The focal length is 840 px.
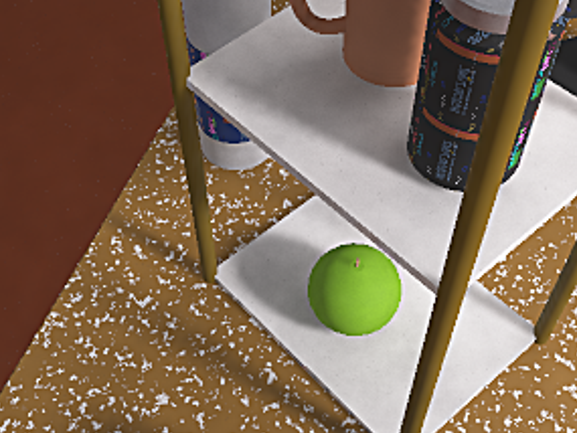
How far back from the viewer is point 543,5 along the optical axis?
29.2 centimetres

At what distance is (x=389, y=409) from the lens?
2.223 ft

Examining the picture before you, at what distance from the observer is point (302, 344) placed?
713mm

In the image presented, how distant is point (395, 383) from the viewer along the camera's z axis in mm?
692

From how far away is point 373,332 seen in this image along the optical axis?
0.72 m

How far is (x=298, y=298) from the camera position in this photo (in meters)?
0.74

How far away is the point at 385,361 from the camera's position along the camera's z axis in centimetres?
70.4

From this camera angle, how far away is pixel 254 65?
56.7 cm

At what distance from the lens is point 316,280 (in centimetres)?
68.4
